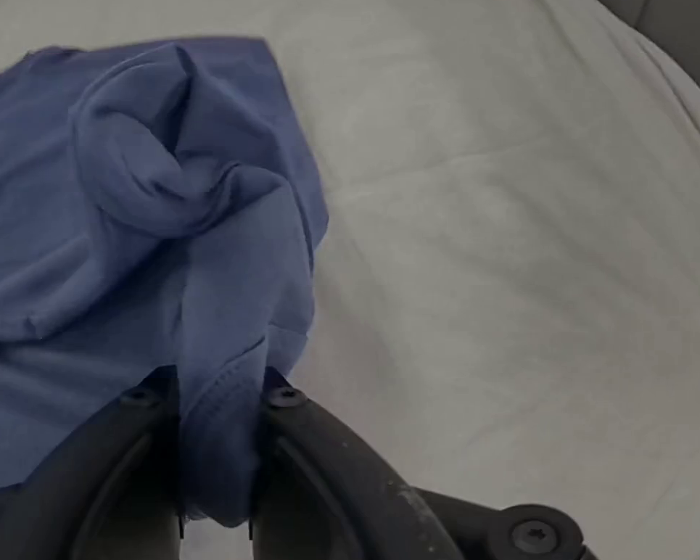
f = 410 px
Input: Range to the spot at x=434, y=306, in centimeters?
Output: Roughly 21.8 centimeters from the viewpoint.
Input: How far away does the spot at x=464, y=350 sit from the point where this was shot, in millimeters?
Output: Looks like 210 millimeters.
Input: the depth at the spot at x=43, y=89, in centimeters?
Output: The camera is 20.8 centimeters from the spot at x=43, y=89.
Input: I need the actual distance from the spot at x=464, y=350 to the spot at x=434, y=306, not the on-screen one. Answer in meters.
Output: Roughly 0.028 meters in a straight line.
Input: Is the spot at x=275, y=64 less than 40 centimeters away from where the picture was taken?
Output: yes
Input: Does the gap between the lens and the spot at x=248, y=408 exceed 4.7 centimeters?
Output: yes
